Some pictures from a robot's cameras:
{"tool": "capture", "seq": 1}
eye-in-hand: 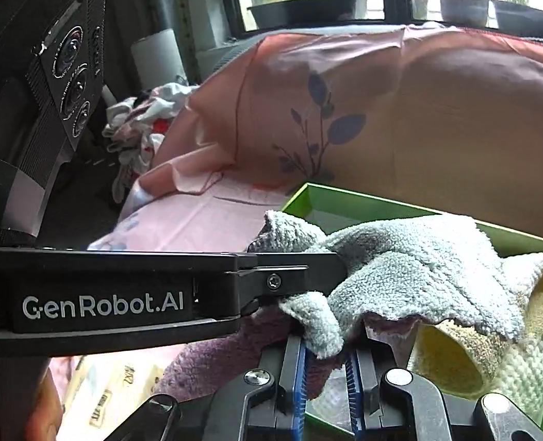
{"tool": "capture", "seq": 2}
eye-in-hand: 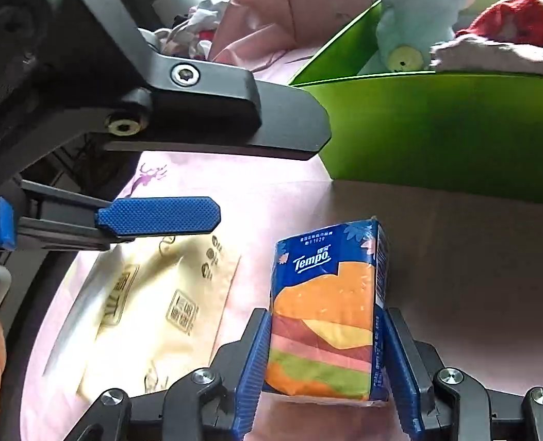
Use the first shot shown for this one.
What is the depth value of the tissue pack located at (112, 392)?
About 21.4 centimeters

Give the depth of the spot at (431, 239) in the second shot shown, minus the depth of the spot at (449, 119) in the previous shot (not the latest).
-19.0 centimeters

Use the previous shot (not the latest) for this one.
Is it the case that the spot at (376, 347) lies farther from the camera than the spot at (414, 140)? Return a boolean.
False

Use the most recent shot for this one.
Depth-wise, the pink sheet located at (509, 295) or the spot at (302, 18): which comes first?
The pink sheet located at (509, 295)

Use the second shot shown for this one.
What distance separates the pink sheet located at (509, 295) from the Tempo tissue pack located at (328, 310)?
About 7.6 centimeters

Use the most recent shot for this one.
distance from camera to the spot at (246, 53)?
About 43.9 centimeters

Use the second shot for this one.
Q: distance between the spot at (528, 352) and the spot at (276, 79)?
About 37.1 centimeters

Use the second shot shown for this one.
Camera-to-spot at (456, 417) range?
About 5.3 centimeters

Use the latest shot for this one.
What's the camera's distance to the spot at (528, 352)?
About 8.2 centimeters

